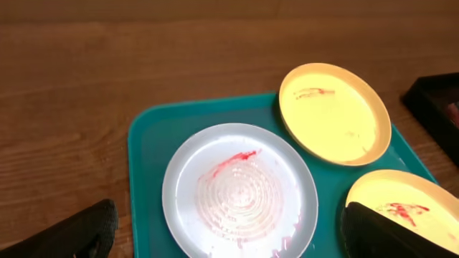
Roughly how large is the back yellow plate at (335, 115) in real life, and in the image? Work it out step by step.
Physical size ≈ 18.6 cm
Opposite edges: (283, 80), (386, 148)
Size in pixels = √((386 - 283)² + (148 - 80)²) = 123 px
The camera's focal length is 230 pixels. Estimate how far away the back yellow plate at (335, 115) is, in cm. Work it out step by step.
Depth = focal length · physical size / size in pixels = 230 · 18.6 / 123 = 34.8 cm
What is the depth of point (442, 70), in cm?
52.4
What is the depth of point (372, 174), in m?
0.316
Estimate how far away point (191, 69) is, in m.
0.402
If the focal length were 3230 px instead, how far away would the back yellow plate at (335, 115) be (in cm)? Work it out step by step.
Depth = focal length · physical size / size in pixels = 3230 · 18.6 / 123 = 488.4 cm
